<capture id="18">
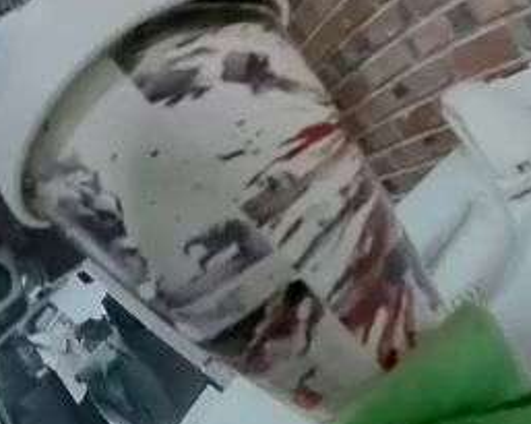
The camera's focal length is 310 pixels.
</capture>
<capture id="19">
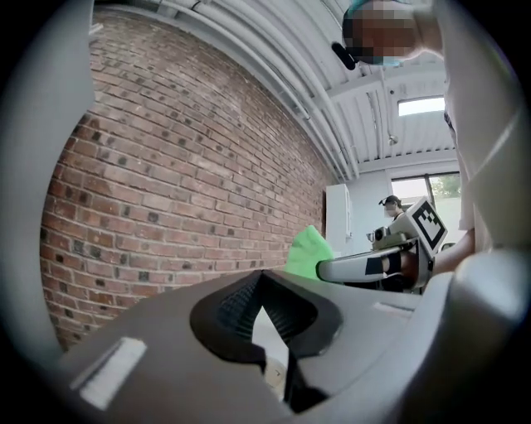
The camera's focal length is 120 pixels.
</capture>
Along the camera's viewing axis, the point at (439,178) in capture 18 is 376 millimetres out.
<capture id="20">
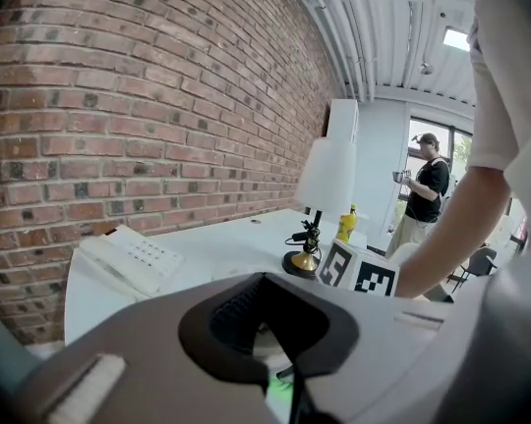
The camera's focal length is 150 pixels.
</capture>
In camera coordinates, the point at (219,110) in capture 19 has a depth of 621 millimetres.
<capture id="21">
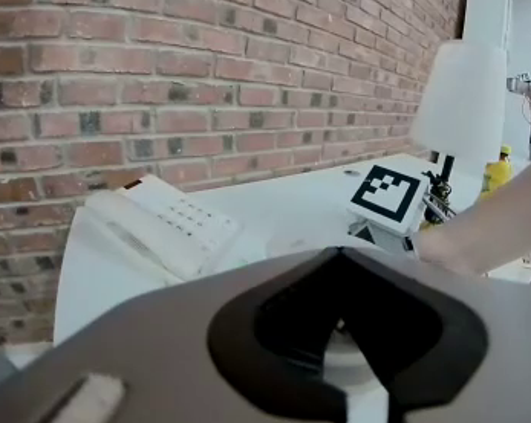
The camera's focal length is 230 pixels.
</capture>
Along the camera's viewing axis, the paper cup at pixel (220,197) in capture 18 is 63 millimetres out.
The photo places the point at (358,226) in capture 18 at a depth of 71 millimetres.
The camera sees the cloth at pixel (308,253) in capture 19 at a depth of 168 millimetres.
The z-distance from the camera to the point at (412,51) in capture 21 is 725 millimetres.
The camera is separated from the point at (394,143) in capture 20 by 1945 millimetres.
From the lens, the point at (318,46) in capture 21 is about 531 millimetres away.
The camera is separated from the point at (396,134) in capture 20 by 1903 millimetres.
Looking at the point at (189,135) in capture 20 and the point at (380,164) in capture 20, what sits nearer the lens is the point at (189,135) in capture 20.
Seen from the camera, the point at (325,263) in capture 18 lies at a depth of 67 millimetres.
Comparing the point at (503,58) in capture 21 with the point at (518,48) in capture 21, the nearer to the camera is the point at (503,58) in capture 21.
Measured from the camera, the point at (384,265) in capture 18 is 73 millimetres away.
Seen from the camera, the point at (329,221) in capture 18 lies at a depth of 68 millimetres.
